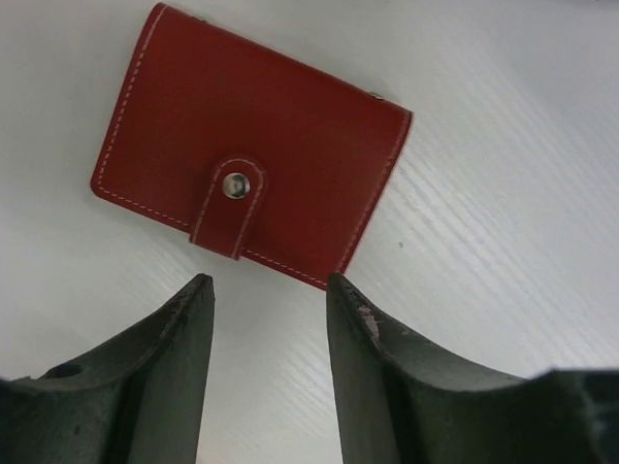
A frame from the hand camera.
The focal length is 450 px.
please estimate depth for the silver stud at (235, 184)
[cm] Approximately 16.5 cm
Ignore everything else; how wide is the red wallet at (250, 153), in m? Approximately 0.103 m
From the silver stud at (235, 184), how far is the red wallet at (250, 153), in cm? Approximately 1.3 cm
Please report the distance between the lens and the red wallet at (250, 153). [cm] Approximately 16.6 cm
